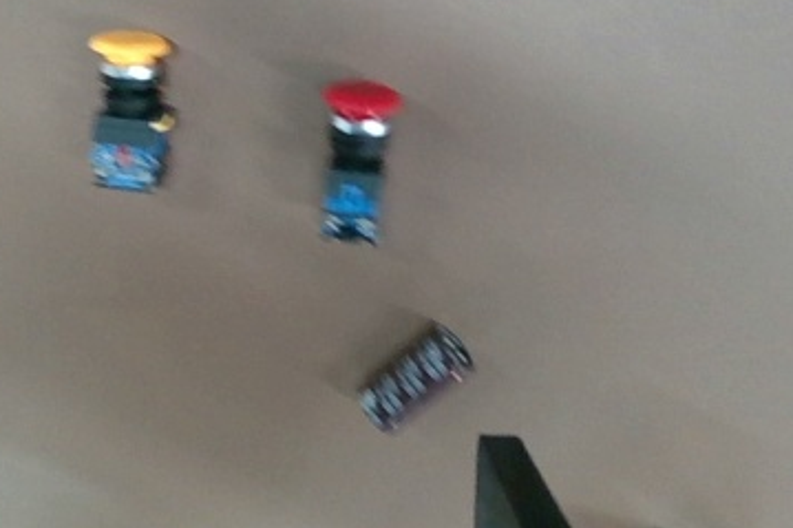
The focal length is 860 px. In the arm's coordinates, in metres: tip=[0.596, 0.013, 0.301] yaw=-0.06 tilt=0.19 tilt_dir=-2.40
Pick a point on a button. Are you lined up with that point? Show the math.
Button: at (358, 153)
Going straight down, the gripper lands at: (333, 128)
Gap right in the image ≈ 0.012 m
Gap up in the image ≈ -0.012 m
Image right, in the arm's axes = (cos(yaw), sin(yaw)) = (cos(-0.06), sin(-0.06)) = (0.998, -0.060)
Image up, in the arm's axes = (-sin(yaw), cos(yaw)) = (0.060, 0.998)
Move = gap right × image right + gap up × image up = 0.012 × (0.998, -0.060) + (-0.012) × (0.060, 0.998) = (0.011, -0.013) m
Target = tip + move = (0.596, 0.013) + (0.011, -0.013) = (0.607, 0.000) m
Length of the move = √(0.011² + (-0.013)²) = 0.017 m
Lined up (within 0.02 m)? 0.017 < 0.02, so yes
